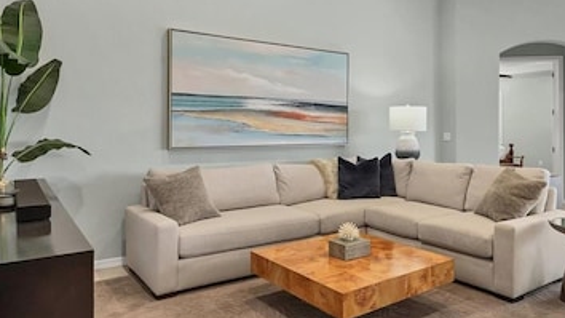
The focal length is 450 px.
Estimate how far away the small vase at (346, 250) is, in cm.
299.5
